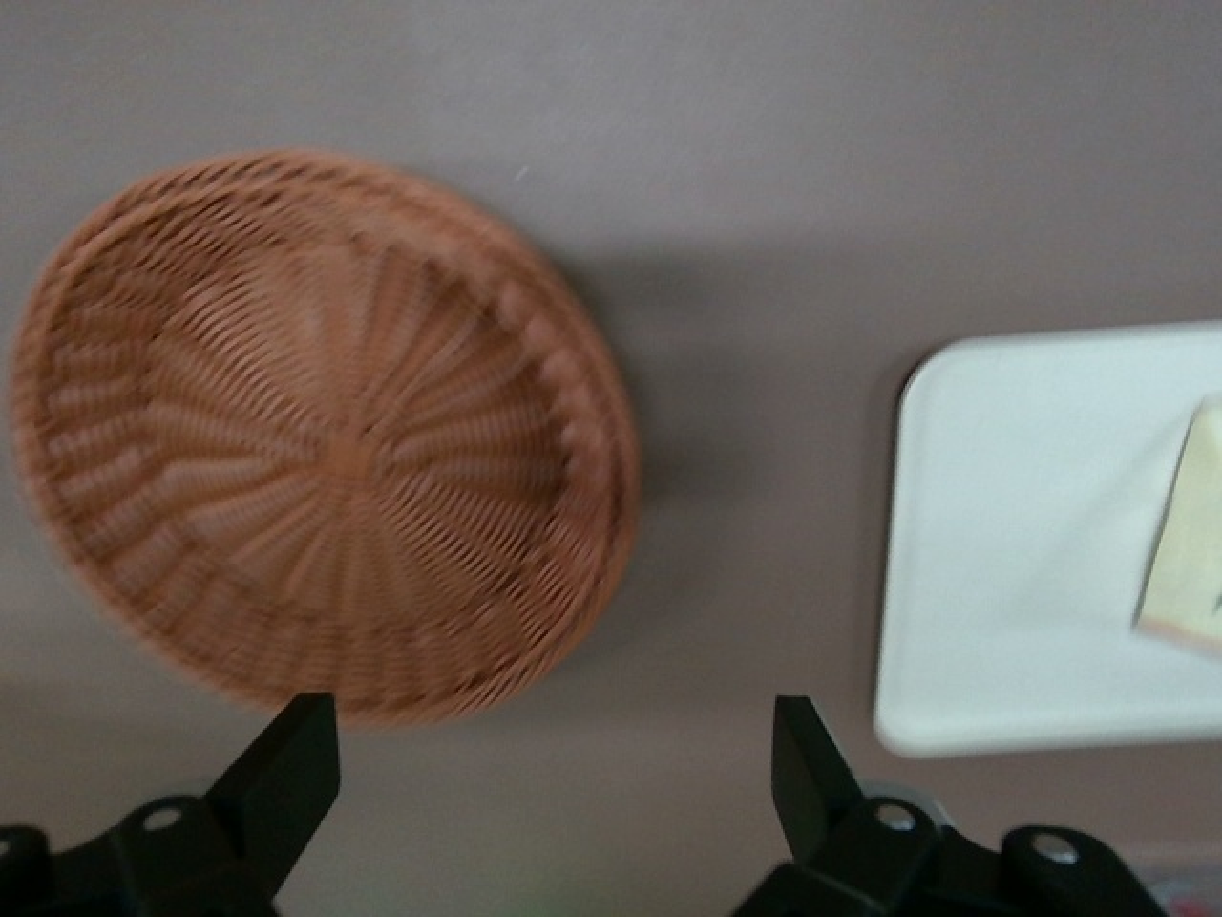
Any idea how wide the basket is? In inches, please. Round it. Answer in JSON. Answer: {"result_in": 11}
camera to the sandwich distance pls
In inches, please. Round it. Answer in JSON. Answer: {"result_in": 17}
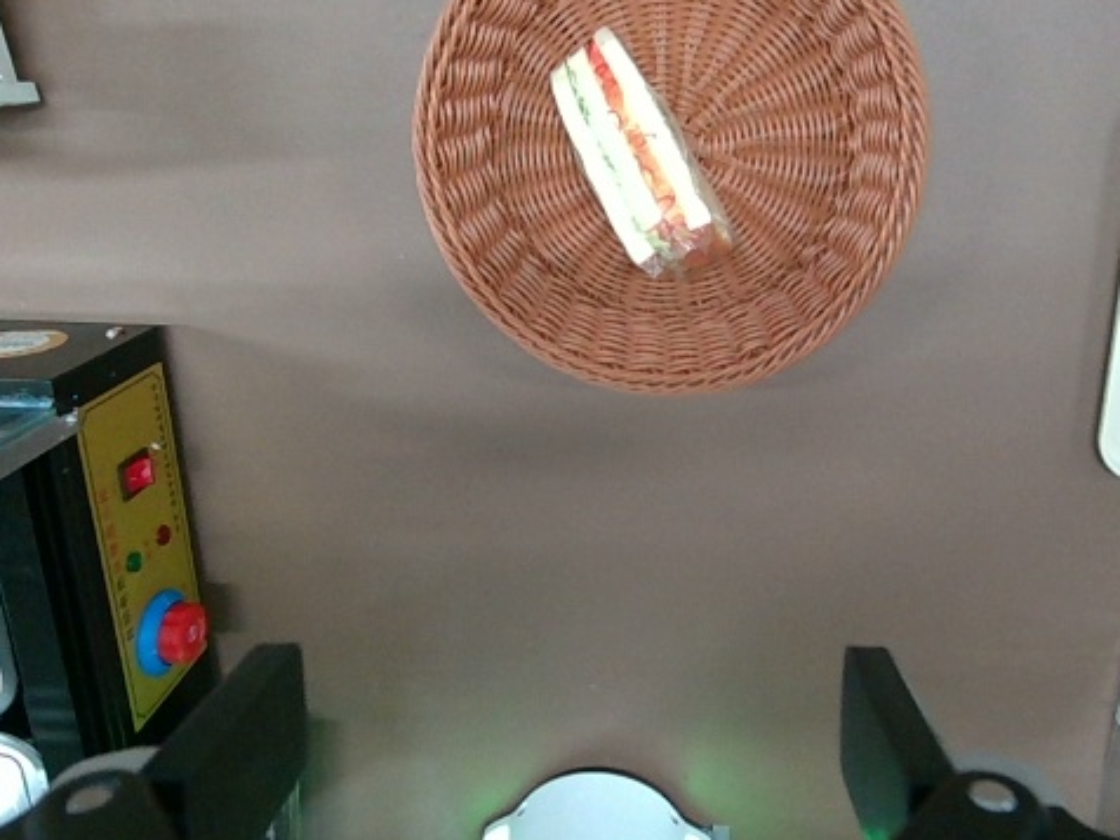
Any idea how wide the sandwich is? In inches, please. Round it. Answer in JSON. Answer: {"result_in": 2}
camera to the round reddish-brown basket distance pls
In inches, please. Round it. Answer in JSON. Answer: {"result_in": 22}
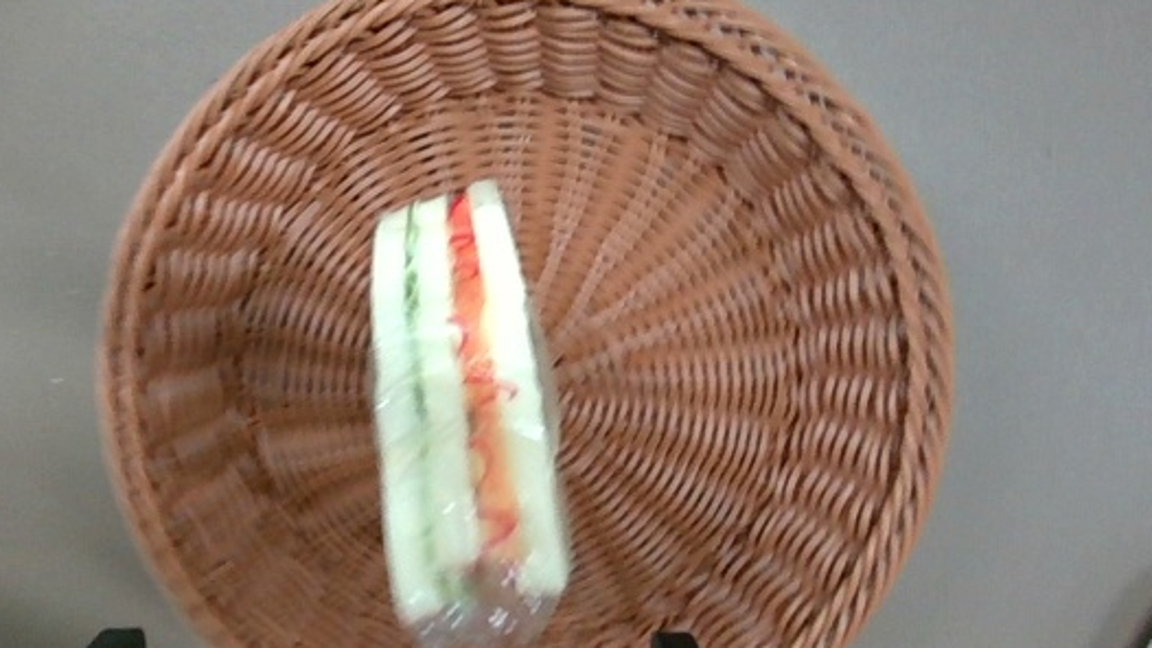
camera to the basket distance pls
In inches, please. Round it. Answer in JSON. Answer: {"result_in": 13}
